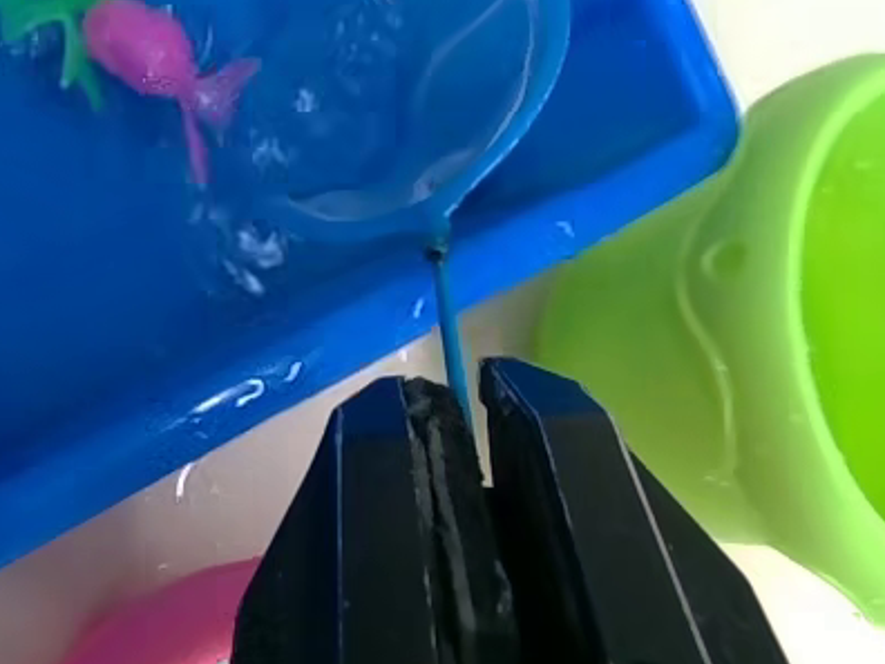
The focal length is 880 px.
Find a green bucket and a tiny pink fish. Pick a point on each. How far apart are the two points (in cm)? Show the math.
Green bucket: pixel (778, 278), depth ~ 15.6 cm
Tiny pink fish: pixel (139, 43), depth ~ 17.5 cm
Gap across the image ~ 12.9 cm
Depth gap = 17.5 - 15.6 = 1.9 cm
Straight-line distance = sqrt(gap across the image**2 + depth gap**2) = sqrt(12.9**2 + 1.9**2) = 13.0 cm
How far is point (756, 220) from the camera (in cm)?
15.8
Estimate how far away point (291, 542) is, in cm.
6.6
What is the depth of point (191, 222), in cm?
18.2
